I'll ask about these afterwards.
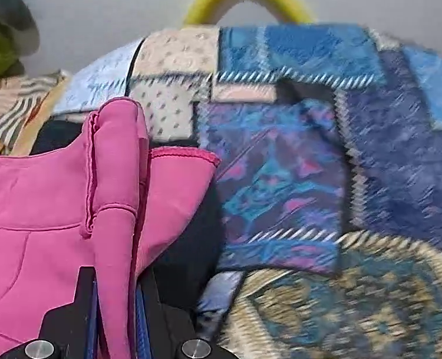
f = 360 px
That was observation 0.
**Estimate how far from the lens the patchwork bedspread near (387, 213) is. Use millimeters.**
345

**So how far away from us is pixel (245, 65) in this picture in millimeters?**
506

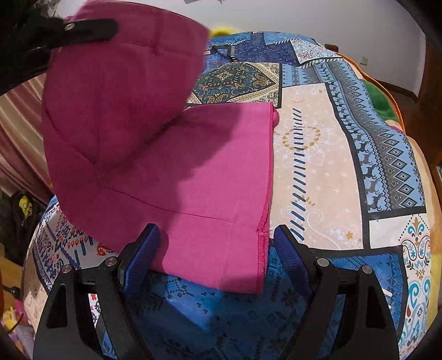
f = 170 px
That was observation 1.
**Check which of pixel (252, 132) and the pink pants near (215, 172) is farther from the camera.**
pixel (252, 132)

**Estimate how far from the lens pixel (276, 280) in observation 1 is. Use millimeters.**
95

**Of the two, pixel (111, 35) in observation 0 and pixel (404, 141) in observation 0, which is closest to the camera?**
pixel (404, 141) in observation 0

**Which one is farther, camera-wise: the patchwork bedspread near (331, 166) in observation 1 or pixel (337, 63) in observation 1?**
pixel (337, 63) in observation 1

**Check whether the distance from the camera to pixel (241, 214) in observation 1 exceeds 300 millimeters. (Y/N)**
N.

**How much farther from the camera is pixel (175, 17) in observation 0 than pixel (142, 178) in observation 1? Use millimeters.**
1095

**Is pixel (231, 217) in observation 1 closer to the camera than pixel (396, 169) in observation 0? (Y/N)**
Y.

